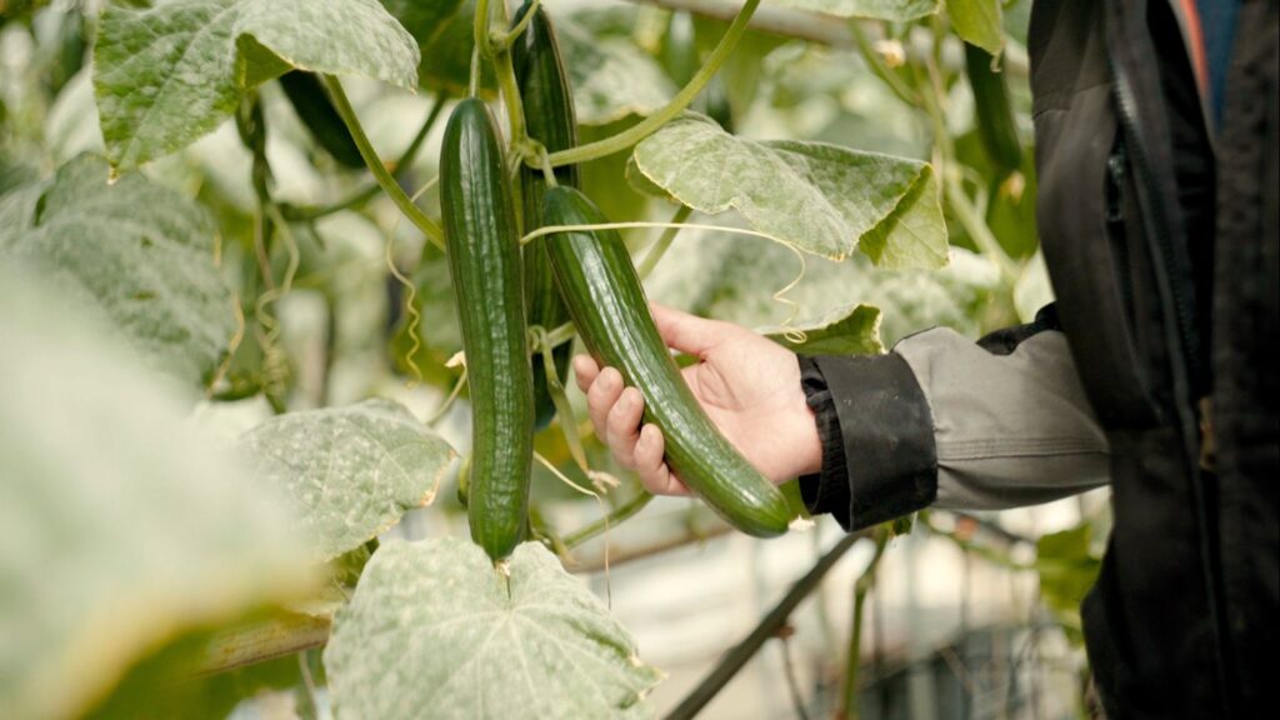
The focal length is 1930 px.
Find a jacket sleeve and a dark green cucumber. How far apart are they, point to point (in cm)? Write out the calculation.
Jacket sleeve: pixel (951, 425), depth ≈ 125.9 cm
Dark green cucumber: pixel (490, 324), depth ≈ 110.5 cm
Gap in the image plane ≈ 29.5 cm
Depth gap = 125.9 - 110.5 = 15.4 cm
Total distance = √(gap in the image plane² + depth gap²) = √(29.5² + 15.4²) = 33.3 cm
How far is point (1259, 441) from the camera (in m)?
0.99
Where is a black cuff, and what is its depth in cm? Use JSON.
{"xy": [869, 440], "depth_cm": 124.0}
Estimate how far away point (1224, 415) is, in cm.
99.6
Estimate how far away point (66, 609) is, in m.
0.61
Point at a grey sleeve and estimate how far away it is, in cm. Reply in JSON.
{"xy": [1005, 420], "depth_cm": 126.0}
